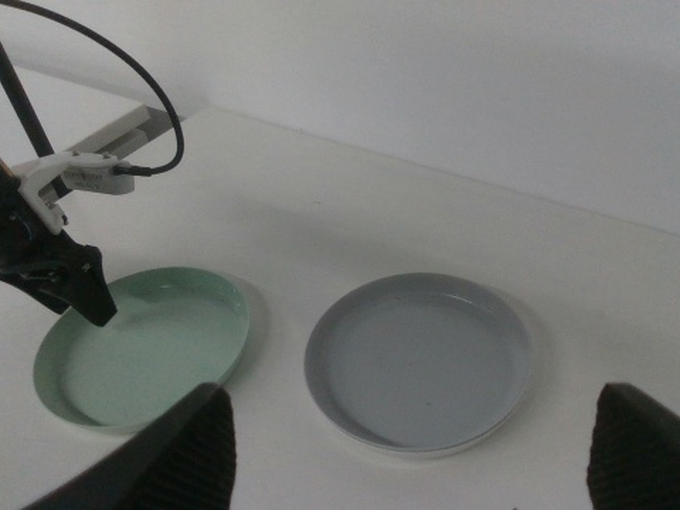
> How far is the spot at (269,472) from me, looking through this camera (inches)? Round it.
19 in or so.
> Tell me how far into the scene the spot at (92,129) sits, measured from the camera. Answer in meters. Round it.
Close to 0.94 m.
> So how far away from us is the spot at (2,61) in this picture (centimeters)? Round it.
That's 71 cm.
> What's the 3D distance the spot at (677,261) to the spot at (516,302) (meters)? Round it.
About 0.16 m apart.
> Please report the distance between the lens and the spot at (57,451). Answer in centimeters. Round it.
Roughly 53 cm.
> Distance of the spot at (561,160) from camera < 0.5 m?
No
